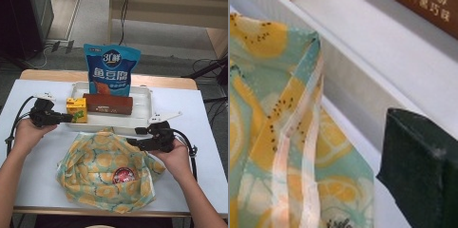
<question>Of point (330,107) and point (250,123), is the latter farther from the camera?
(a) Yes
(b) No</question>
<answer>b</answer>
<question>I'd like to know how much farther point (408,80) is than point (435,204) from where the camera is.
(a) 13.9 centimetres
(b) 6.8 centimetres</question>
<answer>a</answer>
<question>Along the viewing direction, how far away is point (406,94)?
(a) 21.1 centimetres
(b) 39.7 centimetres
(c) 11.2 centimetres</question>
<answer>a</answer>
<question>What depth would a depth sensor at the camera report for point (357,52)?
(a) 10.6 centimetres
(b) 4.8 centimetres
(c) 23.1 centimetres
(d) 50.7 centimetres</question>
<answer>c</answer>
